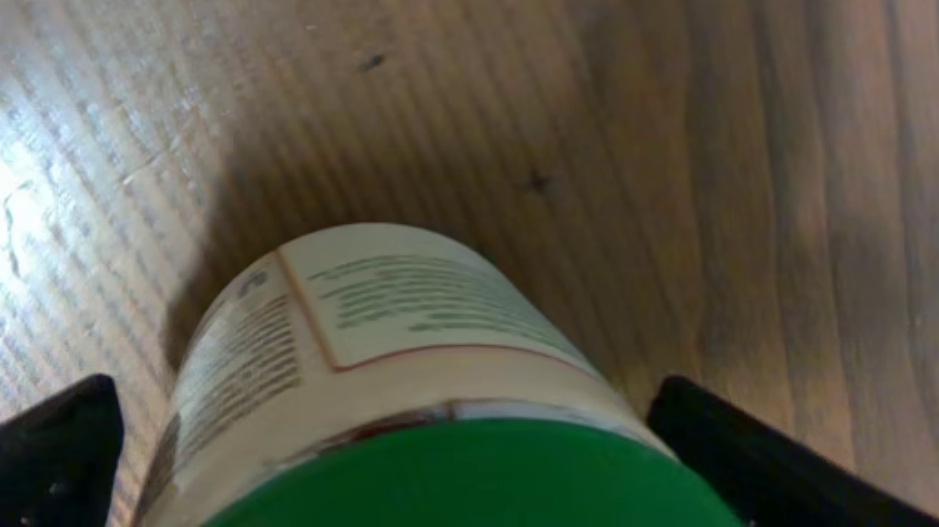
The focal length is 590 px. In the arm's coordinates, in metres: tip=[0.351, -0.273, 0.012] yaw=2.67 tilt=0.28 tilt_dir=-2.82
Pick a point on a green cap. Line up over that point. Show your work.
Green cap: pixel (482, 473)
Going straight down, the gripper lands at: (356, 340)
Offset right in the picture: about 0.001 m
Offset up in the picture: about 0.020 m (measured parallel to the ground, though from here the point appears below the landing spot)
Picture right, in the arm's axes = (cos(yaw), sin(yaw)) = (cos(2.67), sin(2.67)) = (-0.891, 0.454)
Picture up, in the arm's axes = (-sin(yaw), cos(yaw)) = (-0.454, -0.891)
Move = offset right * picture right + offset up * picture up = 0.001 * (-0.891, 0.454) + 0.020 * (-0.454, -0.891) = (-0.010, -0.017) m
Goal = tip + move = (0.351, -0.273) + (-0.010, -0.017) = (0.341, -0.290) m
Length of the move = sqrt((-0.010)^2 + (-0.017)^2) = 0.01972 m
Already lined up (within 0.02 m)? 0.01972 < 0.02, so yes
